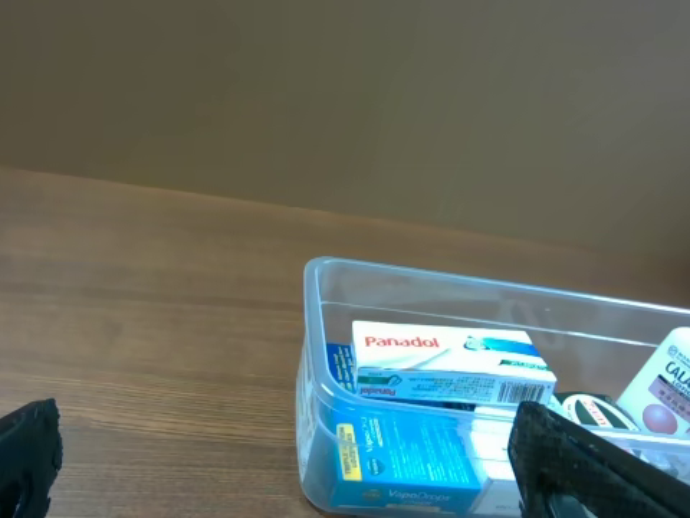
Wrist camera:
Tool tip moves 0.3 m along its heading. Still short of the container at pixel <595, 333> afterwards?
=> No.
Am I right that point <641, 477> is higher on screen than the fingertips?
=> No.
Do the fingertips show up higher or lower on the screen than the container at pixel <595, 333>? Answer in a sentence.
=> In the image, the fingertips appear lower than the container at pixel <595, 333>.
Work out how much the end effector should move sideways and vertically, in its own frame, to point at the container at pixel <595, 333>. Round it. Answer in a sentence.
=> Move the gripper 0.23 m right and 0.13 m down.
